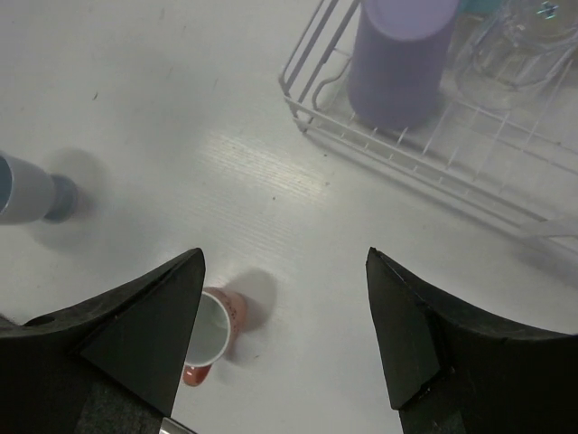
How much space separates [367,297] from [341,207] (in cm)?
10.2

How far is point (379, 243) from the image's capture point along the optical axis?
38.6 centimetres

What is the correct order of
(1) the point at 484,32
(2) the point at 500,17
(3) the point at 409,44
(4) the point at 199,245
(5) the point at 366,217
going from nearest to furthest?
(3) the point at 409,44 < (2) the point at 500,17 < (1) the point at 484,32 < (5) the point at 366,217 < (4) the point at 199,245

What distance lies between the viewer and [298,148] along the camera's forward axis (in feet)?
1.346

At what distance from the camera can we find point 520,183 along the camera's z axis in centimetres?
36.8

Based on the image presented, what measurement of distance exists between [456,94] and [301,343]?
322 mm

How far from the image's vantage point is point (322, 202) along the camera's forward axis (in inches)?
15.77

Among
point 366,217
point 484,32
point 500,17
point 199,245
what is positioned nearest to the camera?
point 500,17

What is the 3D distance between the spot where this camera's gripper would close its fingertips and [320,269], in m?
0.251

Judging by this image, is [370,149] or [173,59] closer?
[370,149]

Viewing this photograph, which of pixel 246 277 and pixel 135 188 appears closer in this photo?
pixel 246 277

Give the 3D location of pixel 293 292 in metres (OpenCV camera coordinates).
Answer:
(-0.003, 0.086, 0.397)

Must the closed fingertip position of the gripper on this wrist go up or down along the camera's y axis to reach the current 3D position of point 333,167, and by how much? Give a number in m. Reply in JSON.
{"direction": "up", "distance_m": 0.072}

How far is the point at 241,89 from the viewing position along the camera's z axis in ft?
1.407

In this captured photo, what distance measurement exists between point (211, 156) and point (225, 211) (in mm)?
68

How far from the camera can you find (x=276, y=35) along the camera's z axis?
1.402ft

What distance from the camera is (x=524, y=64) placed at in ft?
0.838

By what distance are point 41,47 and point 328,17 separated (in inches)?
15.76

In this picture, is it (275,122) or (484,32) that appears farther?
(275,122)

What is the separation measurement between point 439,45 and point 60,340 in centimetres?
26.3

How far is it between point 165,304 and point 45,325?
0.038 meters

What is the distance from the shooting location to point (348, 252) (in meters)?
0.391

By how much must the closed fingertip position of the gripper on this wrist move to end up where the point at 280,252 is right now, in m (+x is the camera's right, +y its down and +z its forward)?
(-0.013, 0.024, 0.254)

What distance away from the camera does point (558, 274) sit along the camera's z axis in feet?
1.162

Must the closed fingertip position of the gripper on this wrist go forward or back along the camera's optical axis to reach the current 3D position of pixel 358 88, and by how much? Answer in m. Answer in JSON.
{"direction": "forward", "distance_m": 0.163}

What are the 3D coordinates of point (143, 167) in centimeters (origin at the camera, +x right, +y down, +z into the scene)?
(-19.1, -5.9, 44.2)

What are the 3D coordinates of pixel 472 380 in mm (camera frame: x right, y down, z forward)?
(30, 28, 59)
